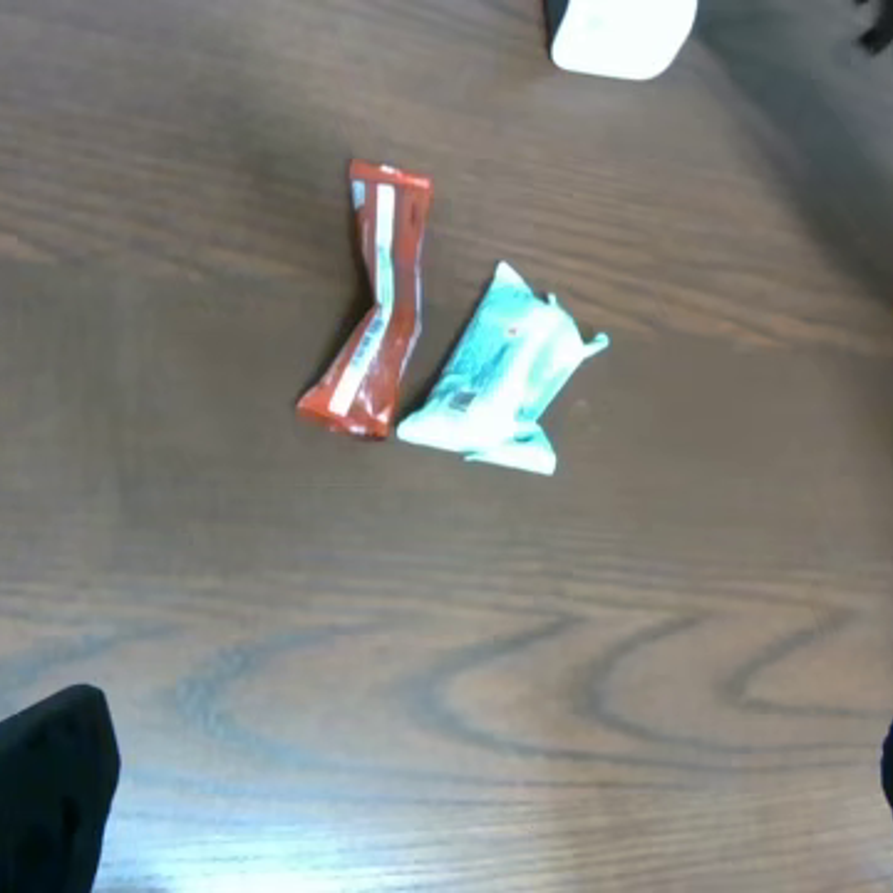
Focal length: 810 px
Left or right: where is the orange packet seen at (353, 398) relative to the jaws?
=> left
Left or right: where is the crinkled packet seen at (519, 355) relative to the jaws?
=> right
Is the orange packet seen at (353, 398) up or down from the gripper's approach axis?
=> down
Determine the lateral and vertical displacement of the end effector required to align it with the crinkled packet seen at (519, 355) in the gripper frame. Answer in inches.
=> 0.4 in right, then 3.1 in down
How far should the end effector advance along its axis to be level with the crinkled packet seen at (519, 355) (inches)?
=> 13.9 in
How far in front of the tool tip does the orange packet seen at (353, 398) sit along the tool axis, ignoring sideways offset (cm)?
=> 32.8 cm
